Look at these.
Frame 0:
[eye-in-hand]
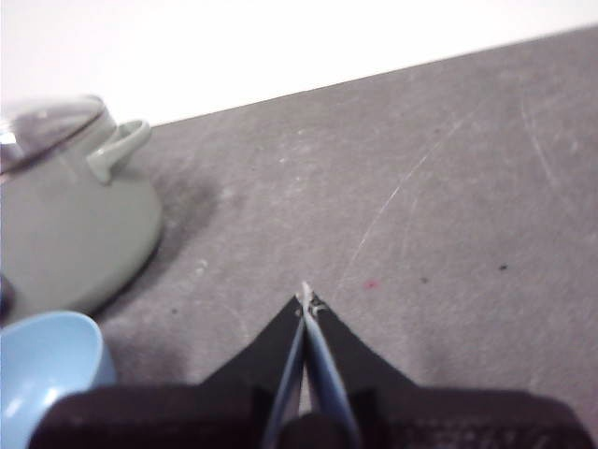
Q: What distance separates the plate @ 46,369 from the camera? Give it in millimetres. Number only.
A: 281
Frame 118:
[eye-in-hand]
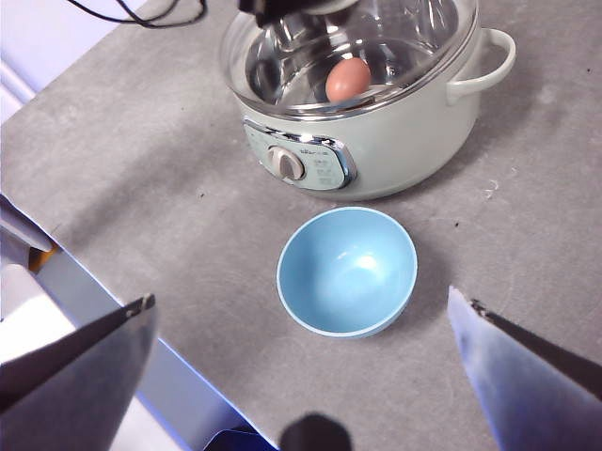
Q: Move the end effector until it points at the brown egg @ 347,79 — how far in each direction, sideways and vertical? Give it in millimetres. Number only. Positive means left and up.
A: [-41, 53]
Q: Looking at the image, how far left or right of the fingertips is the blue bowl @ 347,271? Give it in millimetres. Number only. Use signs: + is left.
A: -38
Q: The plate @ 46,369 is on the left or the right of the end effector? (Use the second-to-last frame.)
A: left
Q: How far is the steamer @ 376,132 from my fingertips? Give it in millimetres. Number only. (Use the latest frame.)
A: 248
